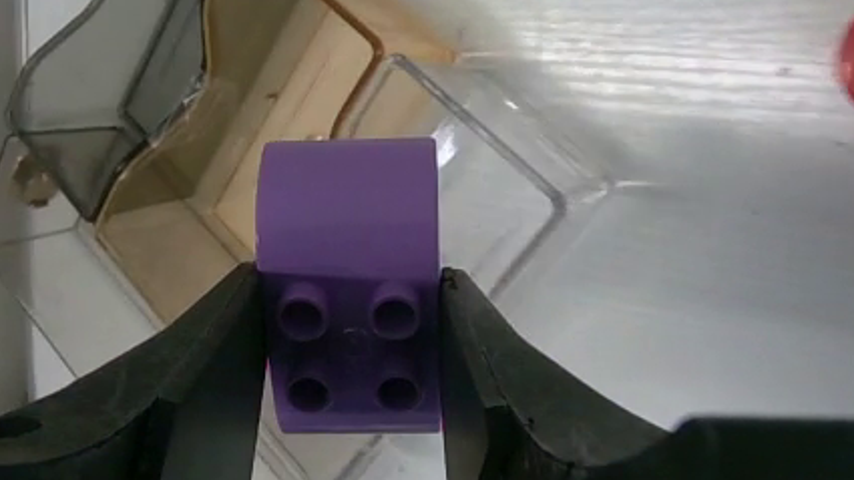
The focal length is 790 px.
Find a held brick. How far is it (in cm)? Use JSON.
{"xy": [350, 235], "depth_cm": 13.3}
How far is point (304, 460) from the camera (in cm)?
31.2
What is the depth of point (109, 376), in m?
0.091
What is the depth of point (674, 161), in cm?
28.1
